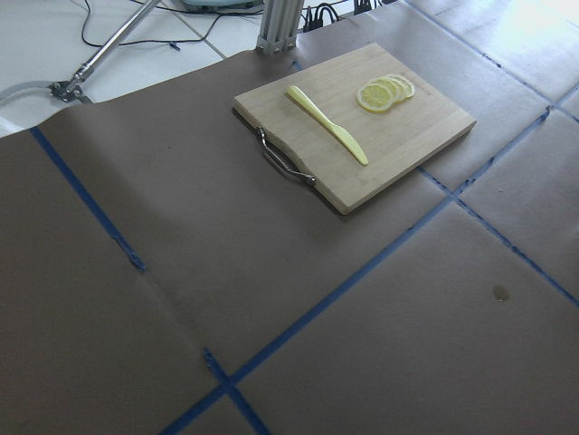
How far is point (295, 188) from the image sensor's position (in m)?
0.558

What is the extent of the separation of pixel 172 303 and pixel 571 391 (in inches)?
17.42

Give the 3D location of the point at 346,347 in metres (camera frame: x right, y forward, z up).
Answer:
(0.059, 0.442, -0.134)

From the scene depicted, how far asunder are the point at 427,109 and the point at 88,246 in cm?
54.6

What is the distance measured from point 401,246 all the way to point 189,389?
0.991 feet

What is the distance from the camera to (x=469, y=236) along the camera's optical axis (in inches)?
22.30

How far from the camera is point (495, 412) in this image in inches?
16.86

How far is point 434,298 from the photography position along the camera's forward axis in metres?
0.498

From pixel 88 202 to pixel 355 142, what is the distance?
35.9 centimetres

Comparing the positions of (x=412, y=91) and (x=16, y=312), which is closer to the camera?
(x=16, y=312)

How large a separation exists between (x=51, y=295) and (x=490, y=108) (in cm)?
74.3

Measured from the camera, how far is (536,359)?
47.4 cm

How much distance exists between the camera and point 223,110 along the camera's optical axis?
623 millimetres

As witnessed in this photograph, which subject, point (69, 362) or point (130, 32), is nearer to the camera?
point (69, 362)

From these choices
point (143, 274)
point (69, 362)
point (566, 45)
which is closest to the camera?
point (69, 362)

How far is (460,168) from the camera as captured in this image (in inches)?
25.40

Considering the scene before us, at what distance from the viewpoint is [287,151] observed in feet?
1.927

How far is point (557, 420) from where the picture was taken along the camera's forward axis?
1.429 feet

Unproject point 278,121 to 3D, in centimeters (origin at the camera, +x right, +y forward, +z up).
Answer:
(-1.7, 60.9, 14.2)

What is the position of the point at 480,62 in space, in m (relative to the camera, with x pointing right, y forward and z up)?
(0.386, 0.849, 0.317)

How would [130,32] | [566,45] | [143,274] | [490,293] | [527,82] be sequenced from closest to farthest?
[143,274], [490,293], [527,82], [566,45], [130,32]

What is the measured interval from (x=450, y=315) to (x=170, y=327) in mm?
313

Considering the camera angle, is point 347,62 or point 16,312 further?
point 347,62
